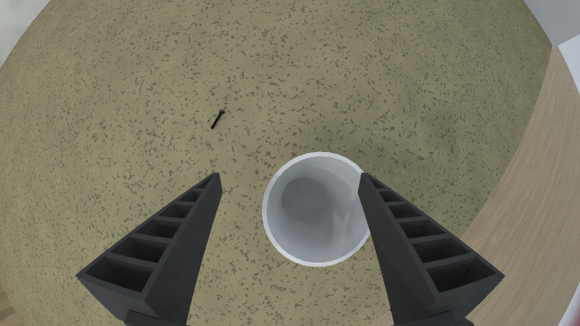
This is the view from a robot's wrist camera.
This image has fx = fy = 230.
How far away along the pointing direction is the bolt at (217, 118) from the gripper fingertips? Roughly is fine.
6 inches
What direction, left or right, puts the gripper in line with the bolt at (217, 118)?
left
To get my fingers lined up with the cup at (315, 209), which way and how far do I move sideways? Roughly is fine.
right 1 inch
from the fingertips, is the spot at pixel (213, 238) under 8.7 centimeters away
no
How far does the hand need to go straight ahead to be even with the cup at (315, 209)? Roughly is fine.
4 inches
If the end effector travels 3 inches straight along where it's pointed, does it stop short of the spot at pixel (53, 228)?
no
